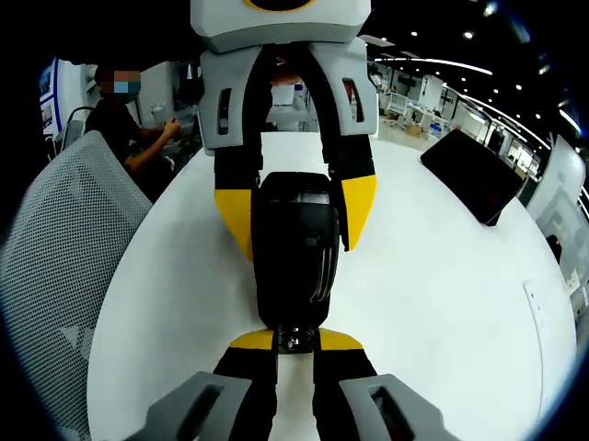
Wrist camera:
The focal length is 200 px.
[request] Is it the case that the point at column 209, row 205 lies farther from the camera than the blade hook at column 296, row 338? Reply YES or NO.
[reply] YES.
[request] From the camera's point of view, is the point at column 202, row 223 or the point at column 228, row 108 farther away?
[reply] The point at column 202, row 223.
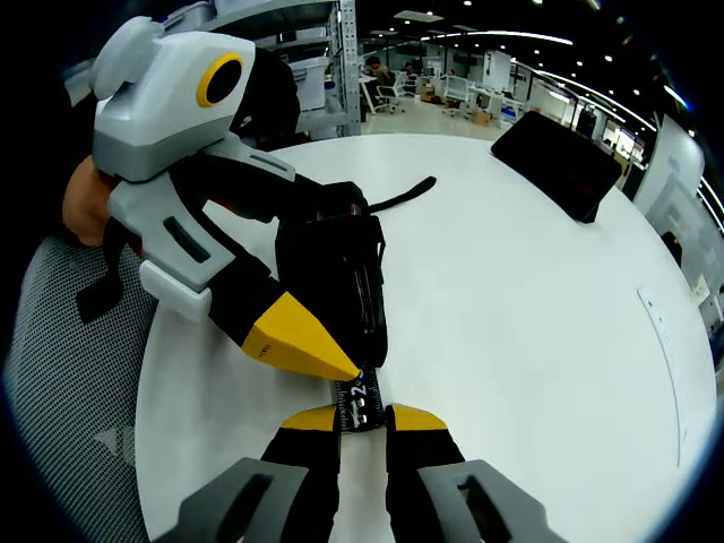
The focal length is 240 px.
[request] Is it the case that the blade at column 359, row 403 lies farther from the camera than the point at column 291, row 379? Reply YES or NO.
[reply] NO.
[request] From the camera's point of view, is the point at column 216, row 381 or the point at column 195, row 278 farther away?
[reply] The point at column 216, row 381.
